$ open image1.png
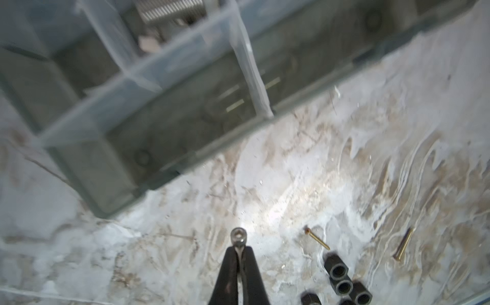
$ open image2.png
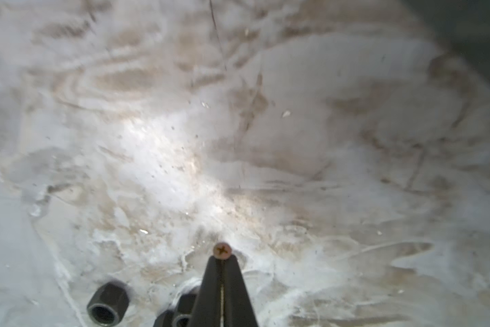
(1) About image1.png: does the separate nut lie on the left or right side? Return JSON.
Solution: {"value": "right"}
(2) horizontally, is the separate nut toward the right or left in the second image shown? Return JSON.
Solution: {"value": "left"}
